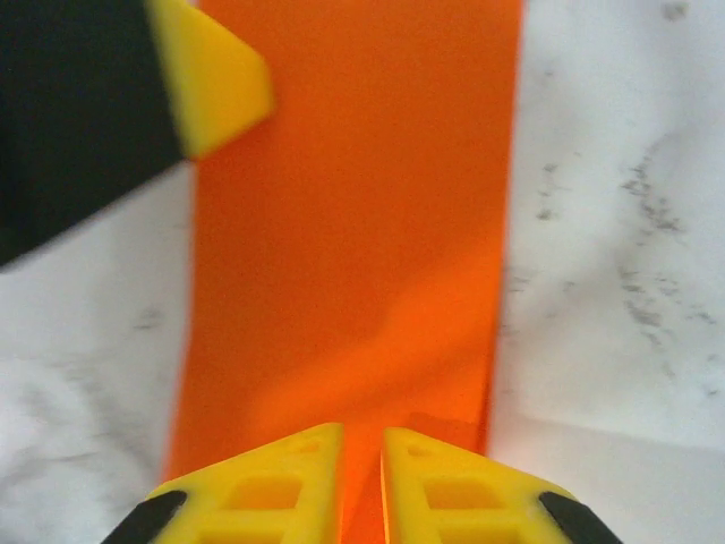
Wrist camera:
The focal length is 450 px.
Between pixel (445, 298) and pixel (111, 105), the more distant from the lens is pixel (445, 298).
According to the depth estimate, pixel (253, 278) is 5.3 inches from the camera.
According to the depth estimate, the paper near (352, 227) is 4.7 inches from the camera.
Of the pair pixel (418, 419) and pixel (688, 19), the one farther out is pixel (418, 419).
